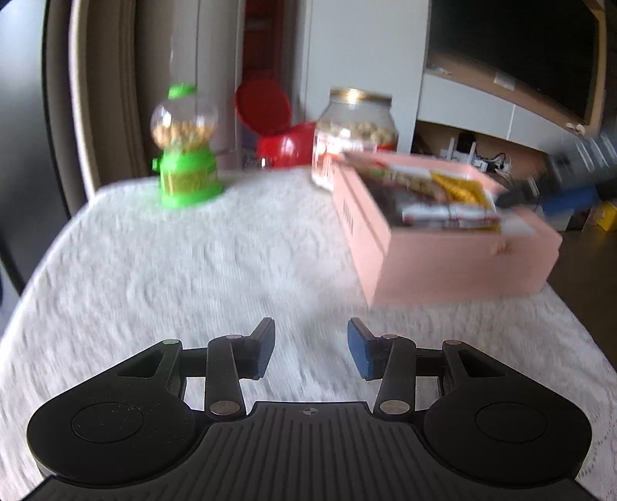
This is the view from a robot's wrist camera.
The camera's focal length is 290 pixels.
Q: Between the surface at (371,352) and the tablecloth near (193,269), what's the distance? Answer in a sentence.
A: Measured point to point, the surface at (371,352) and the tablecloth near (193,269) are 18.2cm apart.
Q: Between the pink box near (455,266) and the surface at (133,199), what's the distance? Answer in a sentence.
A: Measured point to point, the pink box near (455,266) and the surface at (133,199) are 39.2cm apart.
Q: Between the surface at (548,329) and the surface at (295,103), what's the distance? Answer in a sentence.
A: Measured point to point, the surface at (548,329) and the surface at (295,103) are 98.9cm apart.
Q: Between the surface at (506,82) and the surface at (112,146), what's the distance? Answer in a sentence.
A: Measured point to point, the surface at (506,82) and the surface at (112,146) are 172.6cm apart.
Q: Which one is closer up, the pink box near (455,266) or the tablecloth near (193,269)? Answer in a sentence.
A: Comparing the pink box near (455,266) with the tablecloth near (193,269), the nearer to the camera is the pink box.
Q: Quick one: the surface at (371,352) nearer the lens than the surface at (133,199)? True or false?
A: True
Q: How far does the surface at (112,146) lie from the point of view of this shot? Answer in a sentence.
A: The distance from the camera to the surface at (112,146) is 51.7cm.
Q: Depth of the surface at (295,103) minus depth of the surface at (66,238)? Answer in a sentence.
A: Compared with the surface at (66,238), the surface at (295,103) is farther from the lens by 67.2cm.
